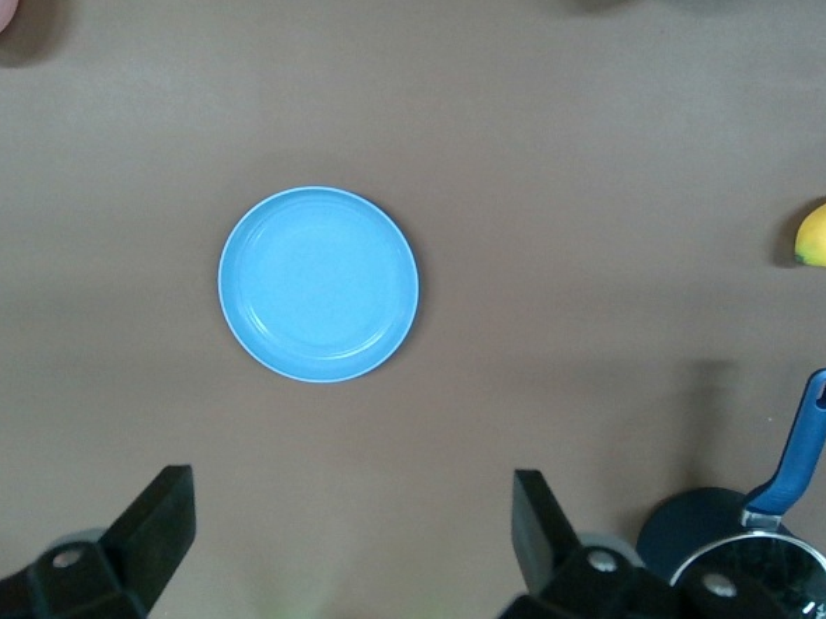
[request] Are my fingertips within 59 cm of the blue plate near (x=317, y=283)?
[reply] Yes.
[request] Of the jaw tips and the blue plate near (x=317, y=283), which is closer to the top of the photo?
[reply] The blue plate near (x=317, y=283).
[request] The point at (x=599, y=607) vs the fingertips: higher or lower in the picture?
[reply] Lower.
